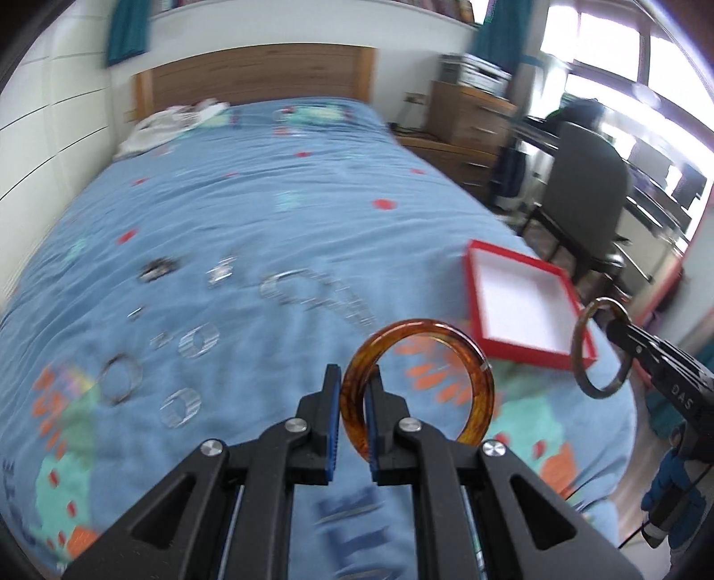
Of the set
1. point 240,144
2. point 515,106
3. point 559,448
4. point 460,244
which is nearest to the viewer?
point 559,448

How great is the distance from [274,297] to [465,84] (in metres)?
1.840

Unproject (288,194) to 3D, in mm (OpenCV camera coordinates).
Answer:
(-141, -229, 551)

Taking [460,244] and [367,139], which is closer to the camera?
[460,244]

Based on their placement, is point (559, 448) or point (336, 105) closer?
point (559, 448)

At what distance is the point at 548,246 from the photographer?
1562mm

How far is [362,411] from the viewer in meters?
0.105

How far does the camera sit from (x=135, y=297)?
31.3cm

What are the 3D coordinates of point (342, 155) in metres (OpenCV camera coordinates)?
(-0.037, -0.460, 0.784)

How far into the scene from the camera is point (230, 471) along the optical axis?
0.060 meters

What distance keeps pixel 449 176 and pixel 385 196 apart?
1.341 metres

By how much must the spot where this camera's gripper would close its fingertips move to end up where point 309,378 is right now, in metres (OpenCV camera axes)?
(-0.045, 0.045, 0.143)

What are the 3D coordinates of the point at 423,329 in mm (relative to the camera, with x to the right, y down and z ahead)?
(31, 13, 118)

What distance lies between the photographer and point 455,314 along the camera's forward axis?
35.6 centimetres

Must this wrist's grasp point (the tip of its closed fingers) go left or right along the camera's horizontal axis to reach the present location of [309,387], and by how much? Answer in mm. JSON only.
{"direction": "left", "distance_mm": 45}

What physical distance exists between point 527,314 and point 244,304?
1.353ft

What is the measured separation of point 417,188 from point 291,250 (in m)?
0.422

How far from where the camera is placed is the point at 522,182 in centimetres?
147.3

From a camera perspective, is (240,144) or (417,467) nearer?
(417,467)

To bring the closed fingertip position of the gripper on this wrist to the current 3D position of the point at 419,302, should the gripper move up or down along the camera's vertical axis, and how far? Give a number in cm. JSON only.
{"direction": "up", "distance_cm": 3.2}

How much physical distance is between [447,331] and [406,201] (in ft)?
1.734

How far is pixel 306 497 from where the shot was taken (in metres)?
0.195

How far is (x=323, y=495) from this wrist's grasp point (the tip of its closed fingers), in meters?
0.156

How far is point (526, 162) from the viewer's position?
137.2 cm

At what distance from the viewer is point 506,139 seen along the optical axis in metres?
1.484

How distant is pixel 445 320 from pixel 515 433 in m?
0.173

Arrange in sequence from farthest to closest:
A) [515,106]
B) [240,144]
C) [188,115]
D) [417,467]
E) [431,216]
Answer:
1. [515,106]
2. [188,115]
3. [240,144]
4. [431,216]
5. [417,467]
